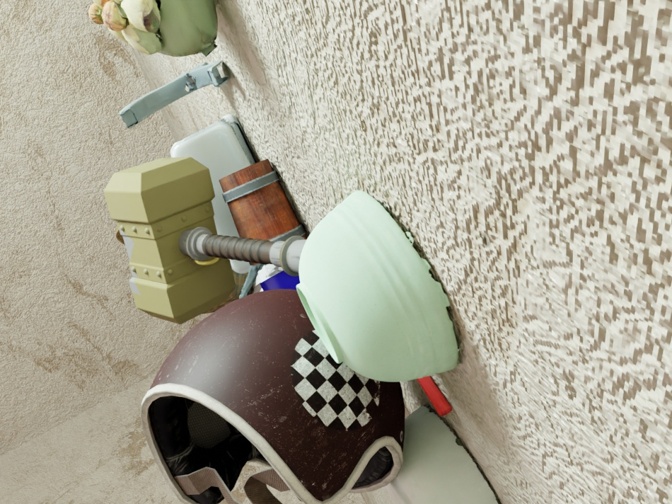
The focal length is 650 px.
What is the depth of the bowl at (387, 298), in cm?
48.8
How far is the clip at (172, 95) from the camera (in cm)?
80.3
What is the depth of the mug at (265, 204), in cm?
81.5
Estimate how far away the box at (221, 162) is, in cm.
91.7
